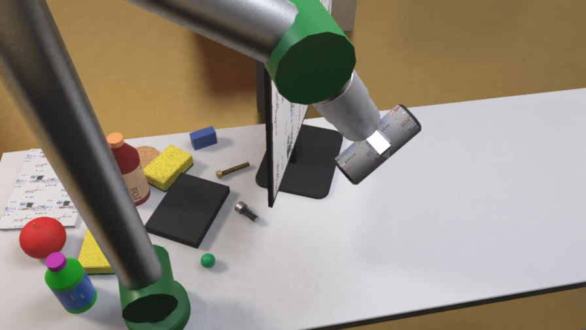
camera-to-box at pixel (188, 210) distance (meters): 1.010
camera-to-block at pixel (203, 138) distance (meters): 1.140
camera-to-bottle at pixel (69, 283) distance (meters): 0.809
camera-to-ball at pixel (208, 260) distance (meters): 0.924
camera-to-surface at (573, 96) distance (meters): 1.318
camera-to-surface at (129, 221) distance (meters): 0.635
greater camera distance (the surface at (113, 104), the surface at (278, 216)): surface at (113, 104)
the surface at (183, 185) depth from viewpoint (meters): 1.054
